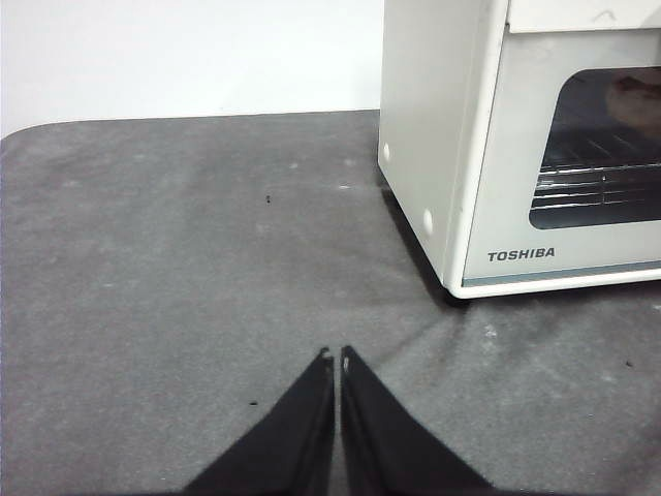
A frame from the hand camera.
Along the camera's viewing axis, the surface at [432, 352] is 0.280 m out.
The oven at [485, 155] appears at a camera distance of 0.236 m.
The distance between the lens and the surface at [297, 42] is 0.619 m.
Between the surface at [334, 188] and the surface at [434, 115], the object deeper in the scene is the surface at [334, 188].
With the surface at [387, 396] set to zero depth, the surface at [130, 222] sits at 0.322 m.
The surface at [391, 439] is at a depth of 0.076 m.
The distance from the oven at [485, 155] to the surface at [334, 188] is 0.244 m.
